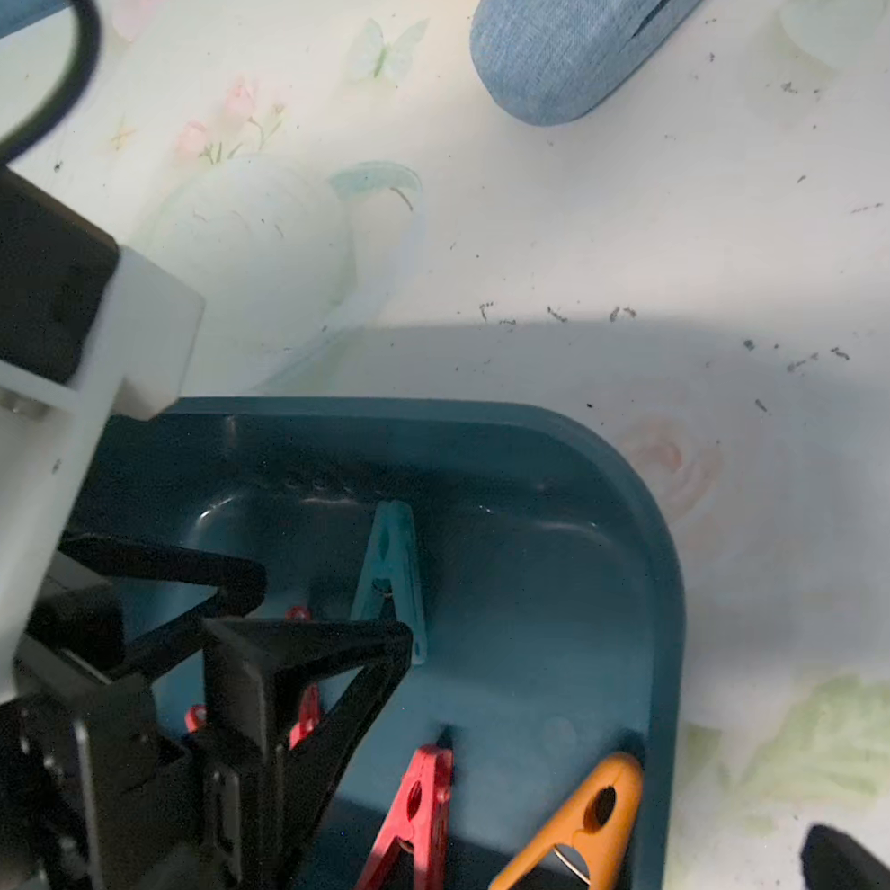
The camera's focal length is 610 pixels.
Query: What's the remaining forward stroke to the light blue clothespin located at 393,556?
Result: Roughly 12.7 cm.
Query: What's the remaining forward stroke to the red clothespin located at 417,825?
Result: Roughly 7.3 cm.
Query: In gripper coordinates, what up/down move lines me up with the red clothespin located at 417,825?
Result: Down by 8.5 cm.
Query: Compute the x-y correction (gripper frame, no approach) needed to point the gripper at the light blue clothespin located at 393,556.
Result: Left by 3.8 cm, then down by 2.2 cm.
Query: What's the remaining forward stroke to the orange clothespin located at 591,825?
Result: Roughly 6.0 cm.
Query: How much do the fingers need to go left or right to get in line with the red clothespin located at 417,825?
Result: Left by 2.6 cm.
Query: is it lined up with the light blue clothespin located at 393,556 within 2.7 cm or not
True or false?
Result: False.
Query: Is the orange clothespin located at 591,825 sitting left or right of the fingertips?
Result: Right.
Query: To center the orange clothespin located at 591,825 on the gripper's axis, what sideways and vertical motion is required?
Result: Right by 2.8 cm, then down by 6.8 cm.
